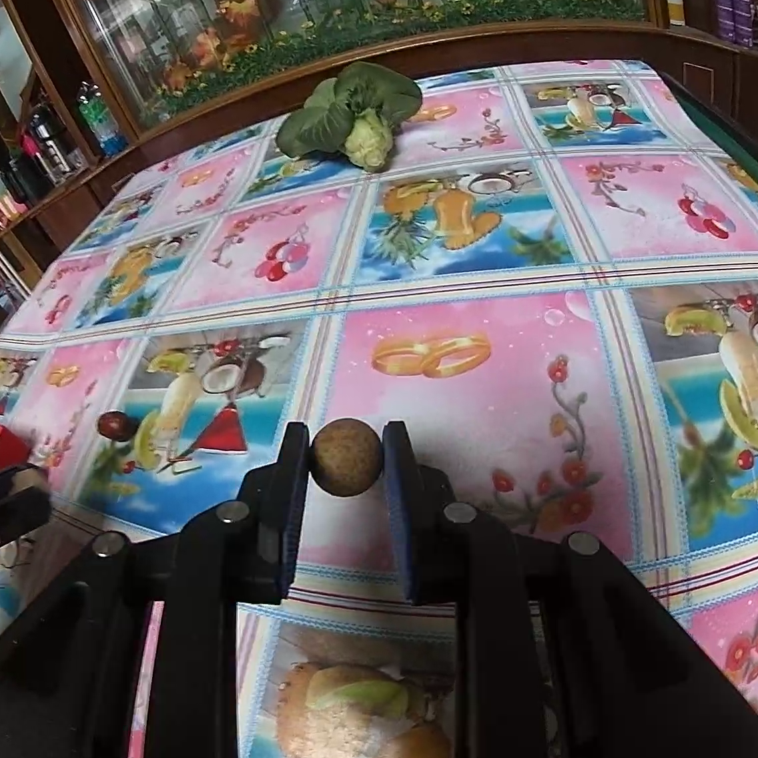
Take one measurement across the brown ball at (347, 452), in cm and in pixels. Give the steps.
Real span ≈ 2.1 cm
Edges: (347, 418), (347, 496)
Span in the image = 496 - 418 = 78 px
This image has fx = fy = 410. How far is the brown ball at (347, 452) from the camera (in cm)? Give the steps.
Distance = focal length · real span / span in the image = 410 · 2.1 / 78 = 11.0 cm
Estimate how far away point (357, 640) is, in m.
0.104
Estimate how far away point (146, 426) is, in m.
0.200
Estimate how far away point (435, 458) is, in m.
0.142
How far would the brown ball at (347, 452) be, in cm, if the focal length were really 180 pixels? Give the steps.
Distance = focal length · real span / span in the image = 180 · 2.1 / 78 = 4.8 cm
